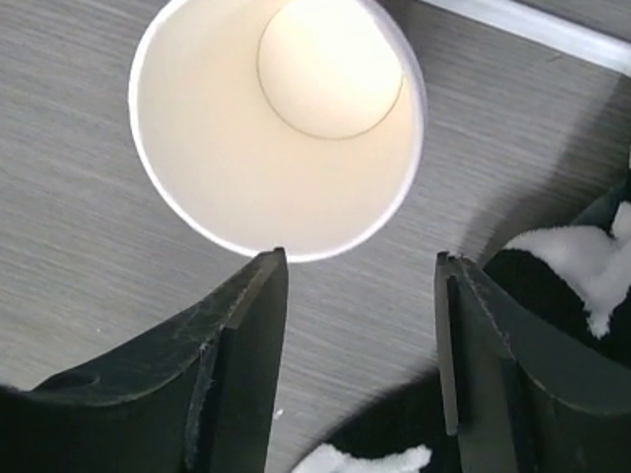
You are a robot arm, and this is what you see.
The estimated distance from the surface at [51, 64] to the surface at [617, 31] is 10 in.
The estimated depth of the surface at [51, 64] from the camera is 12 in.
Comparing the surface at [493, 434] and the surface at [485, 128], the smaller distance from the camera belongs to the surface at [493, 434].
